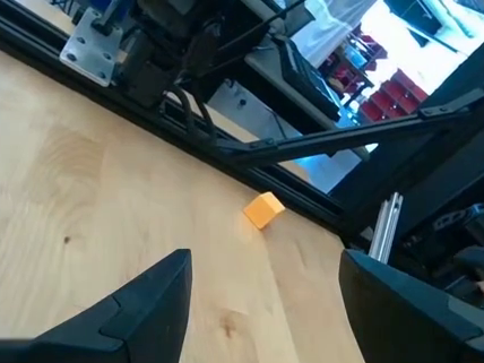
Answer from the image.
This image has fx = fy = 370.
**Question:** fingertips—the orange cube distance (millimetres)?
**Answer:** Roughly 300 millimetres

